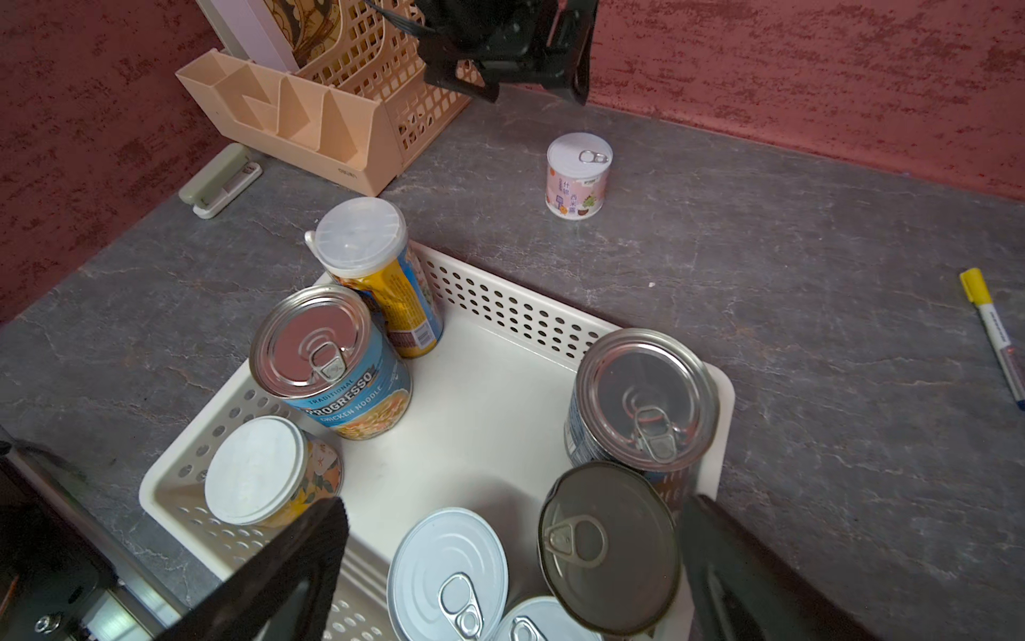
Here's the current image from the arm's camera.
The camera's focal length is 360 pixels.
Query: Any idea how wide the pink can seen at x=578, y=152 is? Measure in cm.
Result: 6.8 cm
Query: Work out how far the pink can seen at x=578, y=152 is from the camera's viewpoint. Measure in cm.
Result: 42.1 cm
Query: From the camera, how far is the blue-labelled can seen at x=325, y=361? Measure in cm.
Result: 25.1 cm
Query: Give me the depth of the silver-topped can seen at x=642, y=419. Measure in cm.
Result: 21.9 cm
